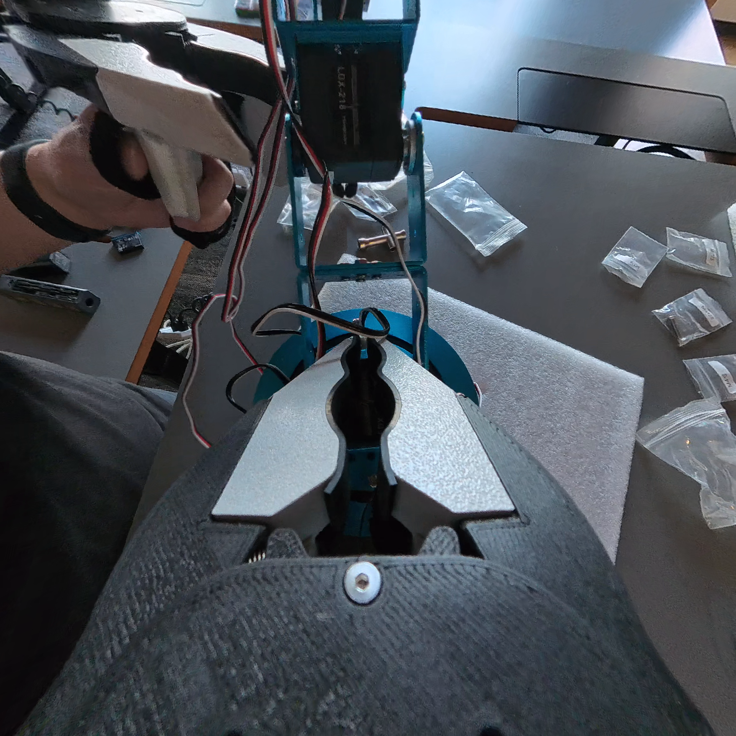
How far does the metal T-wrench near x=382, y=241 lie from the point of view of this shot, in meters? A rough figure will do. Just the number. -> 0.29
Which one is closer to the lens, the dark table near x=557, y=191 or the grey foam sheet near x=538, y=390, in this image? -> grey foam sheet
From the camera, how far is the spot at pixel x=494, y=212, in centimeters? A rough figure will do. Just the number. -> 31
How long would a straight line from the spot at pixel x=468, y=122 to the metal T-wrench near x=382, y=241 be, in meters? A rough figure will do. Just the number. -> 0.21
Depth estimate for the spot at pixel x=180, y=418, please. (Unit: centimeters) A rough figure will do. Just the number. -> 24
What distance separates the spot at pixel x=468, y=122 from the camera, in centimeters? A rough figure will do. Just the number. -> 36
